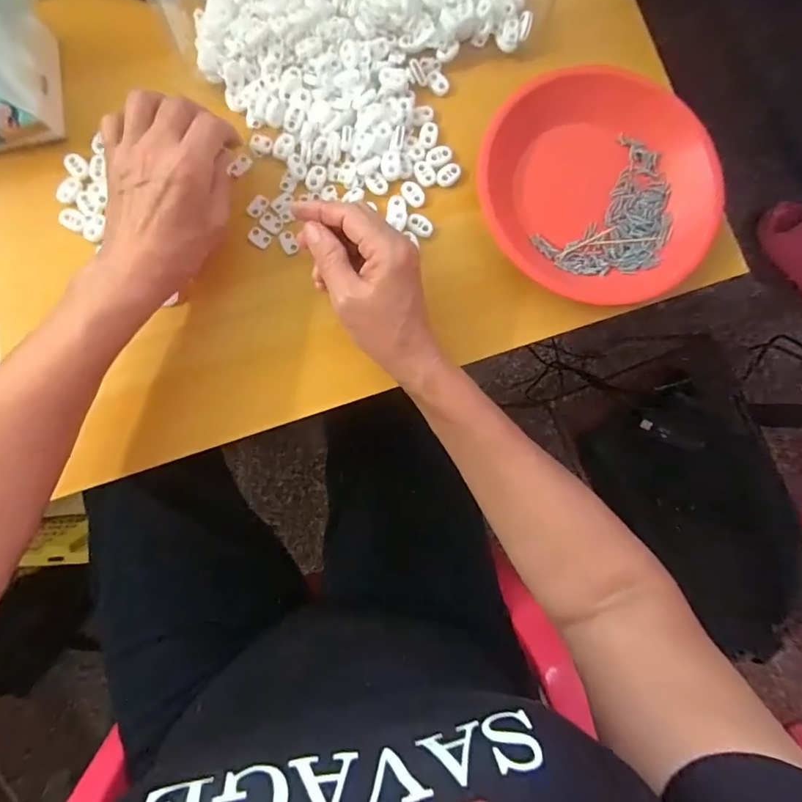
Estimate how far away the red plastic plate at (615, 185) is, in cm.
39.6
